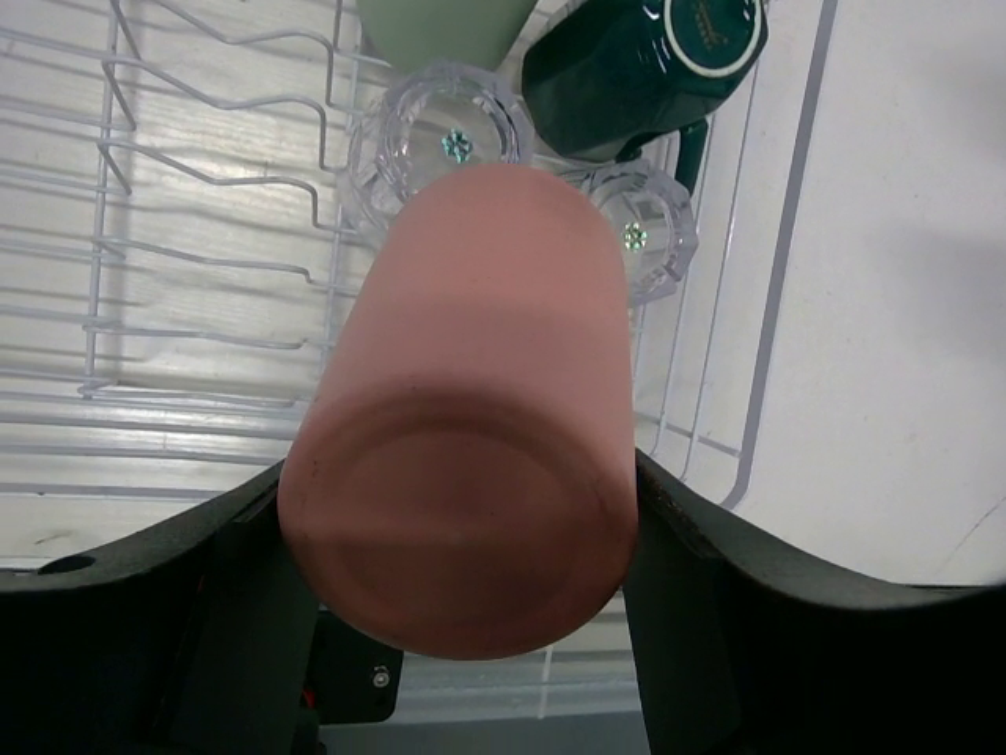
Input: Suppose the salmon-pink tumbler at (x=459, y=480) leans over sideways onto the dark teal mug. Which side of the salmon-pink tumbler at (x=459, y=480) should be propped, right or left, camera's view?
Output: right
Input: Is the dish rack at (x=183, y=260) farther from the right or left edge of the photo?
Output: right
Input: Which way should the gripper drift, right or left, to bump into the dish rack at (x=183, y=260)?
Output: left
Input: Which would a vertical shutter slit moving right-to-left across the frame expose last, the dark teal mug or the pale green tumbler at (x=414, y=32)?
Output: the pale green tumbler
Input: Turn the image a quarter turn counterclockwise. Which of the pale green tumbler at (x=414, y=32) or the salmon-pink tumbler at (x=459, y=480) would then be further left?
Output: the pale green tumbler
Input: Is the sign of range_to(the dark teal mug) minus range_to(the salmon-pink tumbler at (x=459, y=480)) positive or negative?
Output: positive
